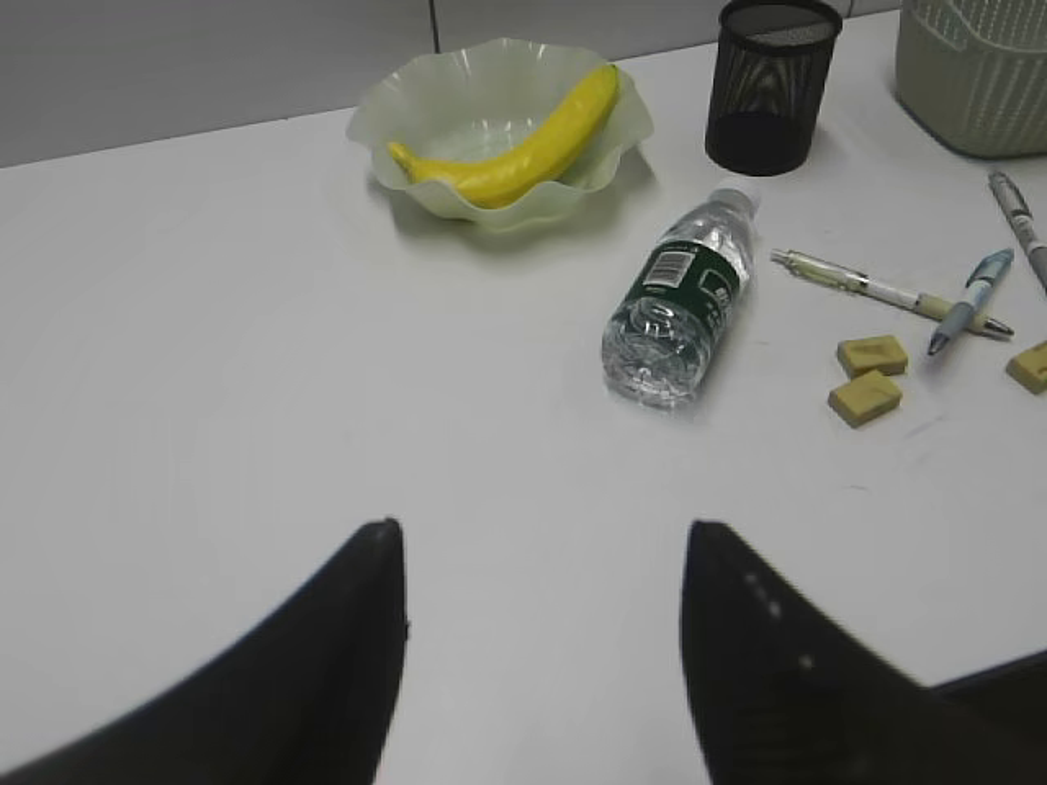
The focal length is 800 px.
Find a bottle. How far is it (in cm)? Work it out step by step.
Location: (663, 334)
Opposite edges: (643, 267), (733, 310)
Apparent size = √((733 - 643)² + (310 - 267)²) = 100 px
Physical size ≈ 5.6 cm
Distance = focal length · physical size / apparent size = 800 · 5.6 / 100 = 44.8 cm
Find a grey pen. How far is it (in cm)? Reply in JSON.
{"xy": [993, 265], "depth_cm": 49.6}
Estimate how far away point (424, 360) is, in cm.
48.4
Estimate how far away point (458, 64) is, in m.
0.640
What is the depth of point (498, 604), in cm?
37.5
